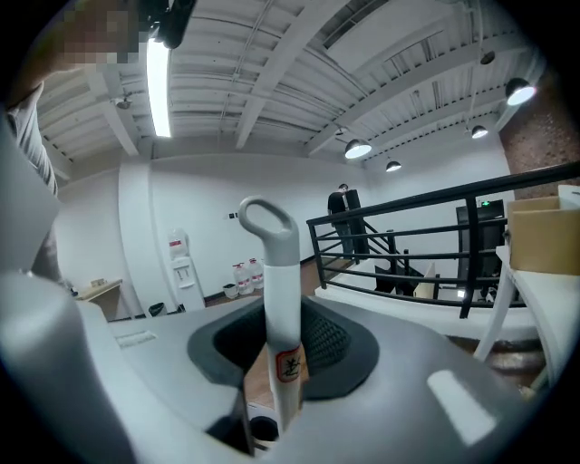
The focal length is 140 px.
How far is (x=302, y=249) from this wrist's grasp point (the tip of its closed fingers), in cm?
317.8

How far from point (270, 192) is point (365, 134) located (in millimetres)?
3374

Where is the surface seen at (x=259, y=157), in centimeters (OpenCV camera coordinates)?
(-61.5, -158.3, 279.2)

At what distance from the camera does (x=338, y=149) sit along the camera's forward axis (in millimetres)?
4061

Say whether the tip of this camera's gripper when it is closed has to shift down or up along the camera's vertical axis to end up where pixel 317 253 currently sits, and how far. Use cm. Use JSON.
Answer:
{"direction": "down", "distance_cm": 24.4}

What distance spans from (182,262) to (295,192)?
2.704 metres

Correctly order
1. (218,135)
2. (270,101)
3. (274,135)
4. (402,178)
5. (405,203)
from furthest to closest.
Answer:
1. (402,178)
2. (274,135)
3. (218,135)
4. (270,101)
5. (405,203)

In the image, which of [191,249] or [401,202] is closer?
[401,202]

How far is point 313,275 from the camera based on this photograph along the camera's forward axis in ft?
8.090

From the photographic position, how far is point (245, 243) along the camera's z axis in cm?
255.9

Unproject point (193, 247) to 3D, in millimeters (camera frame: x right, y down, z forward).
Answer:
(-1603, 326, 2058)

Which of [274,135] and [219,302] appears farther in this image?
[274,135]

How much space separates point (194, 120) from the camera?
5.443 feet

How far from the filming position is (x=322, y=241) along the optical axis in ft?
11.508

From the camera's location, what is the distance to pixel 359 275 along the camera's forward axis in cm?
117.7

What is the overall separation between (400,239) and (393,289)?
2.918 meters

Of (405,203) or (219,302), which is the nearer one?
(405,203)

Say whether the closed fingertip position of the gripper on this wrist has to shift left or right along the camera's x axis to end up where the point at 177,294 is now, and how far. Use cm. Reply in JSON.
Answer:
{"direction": "left", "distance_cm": 173.6}

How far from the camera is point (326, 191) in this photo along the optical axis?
3827 millimetres

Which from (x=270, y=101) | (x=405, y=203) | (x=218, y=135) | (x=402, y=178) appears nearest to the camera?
(x=405, y=203)

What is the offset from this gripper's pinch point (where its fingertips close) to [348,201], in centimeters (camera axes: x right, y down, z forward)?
(106.6, -52.6, 213.3)

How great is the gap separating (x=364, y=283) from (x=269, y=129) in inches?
138.37

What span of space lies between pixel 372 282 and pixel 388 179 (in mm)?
4885

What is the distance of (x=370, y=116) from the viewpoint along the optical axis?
2.438m

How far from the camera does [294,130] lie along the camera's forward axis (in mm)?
2738

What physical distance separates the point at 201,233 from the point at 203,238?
3.93 inches

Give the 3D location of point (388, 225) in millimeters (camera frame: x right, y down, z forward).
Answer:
(4424, -158, 5215)
